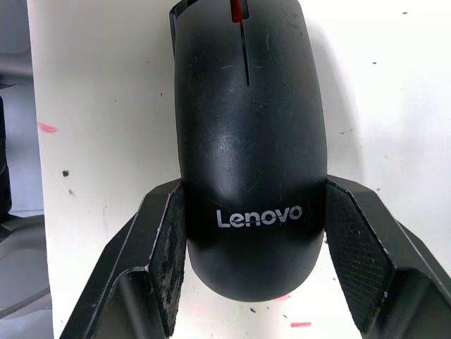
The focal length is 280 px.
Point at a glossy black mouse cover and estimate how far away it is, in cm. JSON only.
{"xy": [251, 134], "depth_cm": 8.3}
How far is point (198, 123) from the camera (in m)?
0.088
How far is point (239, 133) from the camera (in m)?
0.084
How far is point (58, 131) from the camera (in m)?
0.136
